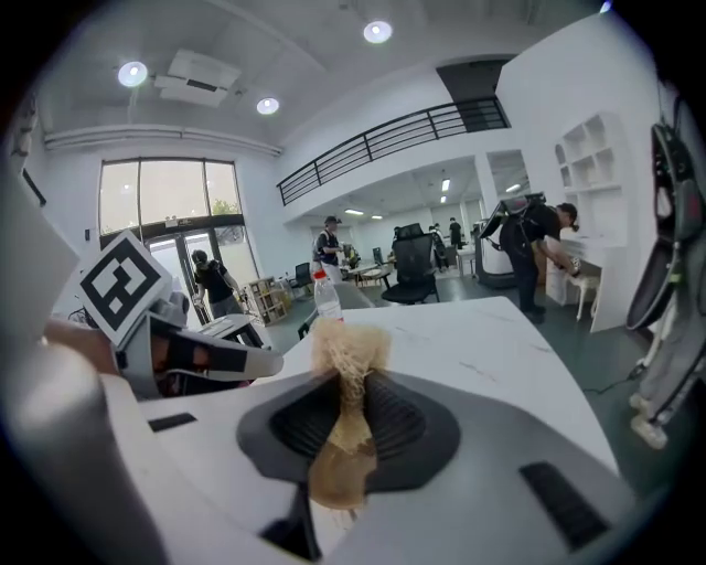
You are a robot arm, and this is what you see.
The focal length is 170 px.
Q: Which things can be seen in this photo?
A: A gripper holding a bristly brush-like object, a bottle, a white table, office chairs, shelves, a railing, ceiling lights and several people are in view.
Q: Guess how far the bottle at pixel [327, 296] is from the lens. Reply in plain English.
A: Estimated at 0.4 m.
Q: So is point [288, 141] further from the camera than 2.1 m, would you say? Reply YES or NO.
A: YES.
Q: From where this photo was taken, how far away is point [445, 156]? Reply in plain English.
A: Depth: 2.5 m.
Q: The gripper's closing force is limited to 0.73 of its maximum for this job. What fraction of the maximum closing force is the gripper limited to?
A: 0.73 of its maximum
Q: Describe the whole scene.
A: In the foreground, black gripper fingers hold a tan, bristly object with a brownish handle over a white table. Behind it is a bright, high-ceilinged room with office chairs, white shelves and several people, some of them bending over. A balcony with a black railing runs above, and tall windows and glass doors are on the left.
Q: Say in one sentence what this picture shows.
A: A gripper holds a tan, bristly brush-like object at a white table in a large room where several people are busy.
